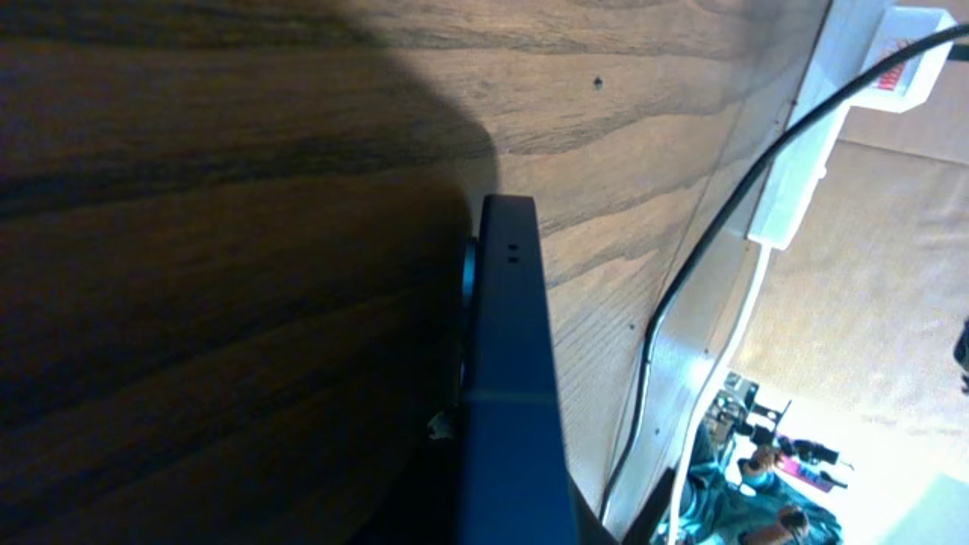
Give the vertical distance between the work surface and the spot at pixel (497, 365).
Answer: Around 2.2 cm.
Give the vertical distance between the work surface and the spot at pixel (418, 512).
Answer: Around 1.8 cm.
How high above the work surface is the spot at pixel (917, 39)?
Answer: Around 4.5 cm.
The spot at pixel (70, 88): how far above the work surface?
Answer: Around 0.0 cm.
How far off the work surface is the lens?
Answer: Around 4.5 cm.
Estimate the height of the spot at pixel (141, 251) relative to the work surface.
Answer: Around 0.0 cm.
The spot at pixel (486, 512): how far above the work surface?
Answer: Around 3.1 cm.
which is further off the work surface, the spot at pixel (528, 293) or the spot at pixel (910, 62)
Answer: The spot at pixel (910, 62).
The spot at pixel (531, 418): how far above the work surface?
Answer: Around 2.8 cm.
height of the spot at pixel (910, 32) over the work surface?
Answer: Around 4.1 cm.
